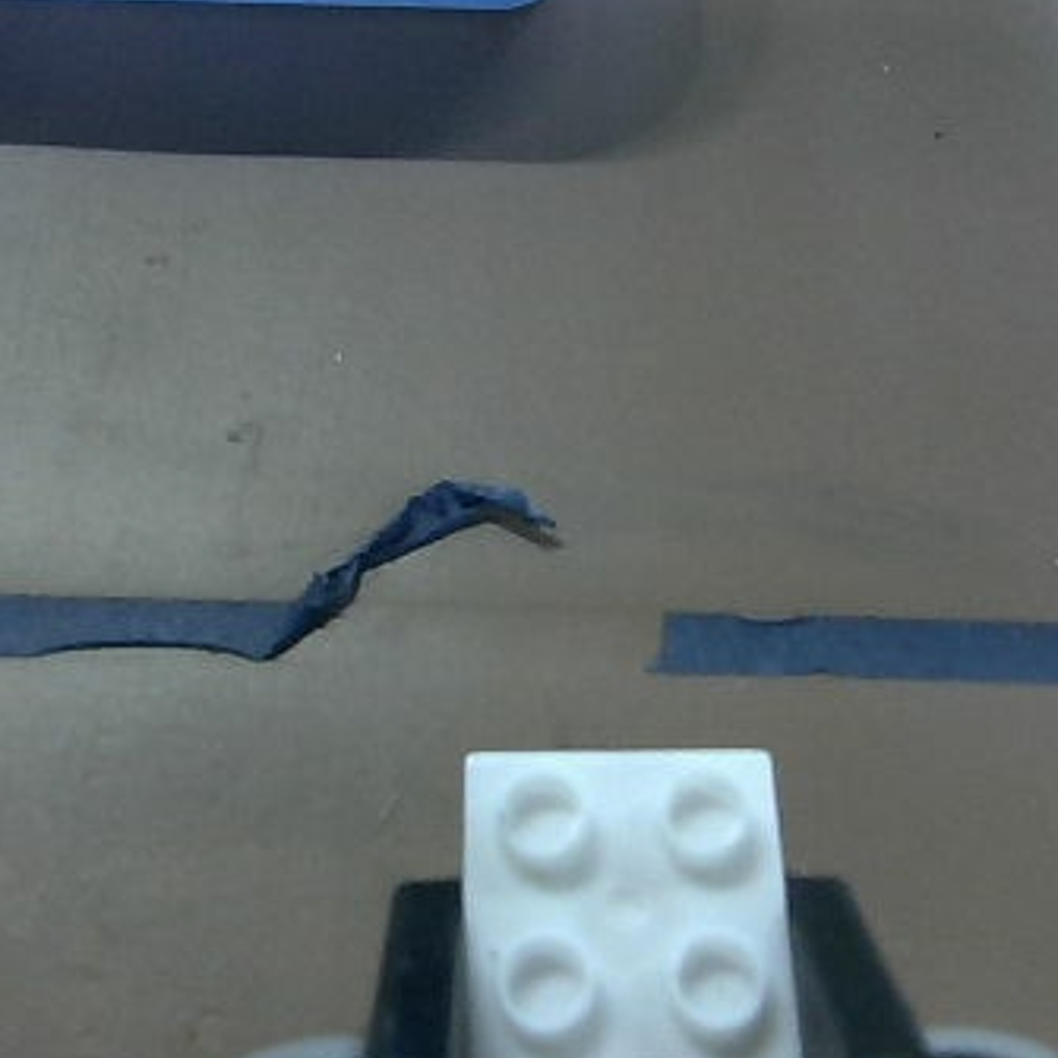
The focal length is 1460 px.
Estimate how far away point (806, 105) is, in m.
0.283
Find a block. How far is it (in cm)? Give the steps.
Position in the image: (626, 958)
Endpoints: (465, 931), (787, 931)
Span in the image = 787 - 465 = 322 px
Physical span ≈ 3.1 cm
Depth = focal length × physical span / span in the image = 1460 × 3.1 / 322 = 14.1 cm
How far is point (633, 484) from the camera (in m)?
0.239
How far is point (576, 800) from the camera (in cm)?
14.5
